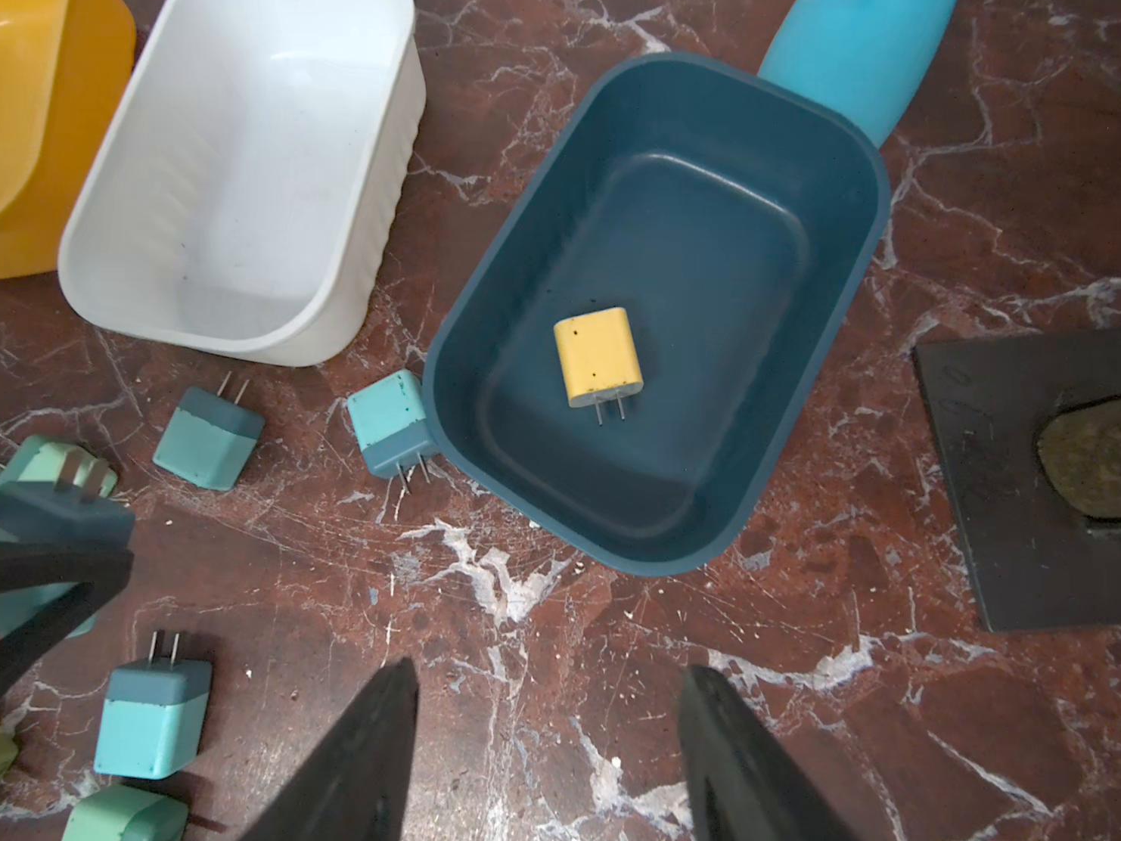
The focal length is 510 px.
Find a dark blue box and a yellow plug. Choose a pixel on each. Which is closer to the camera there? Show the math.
Dark blue box: pixel (684, 254), depth ≈ 31.9 cm
Yellow plug: pixel (599, 360), depth ≈ 27.9 cm
Depths: 27.9 < 31.9
Closer: yellow plug
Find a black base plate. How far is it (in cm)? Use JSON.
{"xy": [1007, 545], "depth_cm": 26.7}
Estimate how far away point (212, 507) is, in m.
0.307
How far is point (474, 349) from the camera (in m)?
0.281
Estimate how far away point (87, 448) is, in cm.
32.3
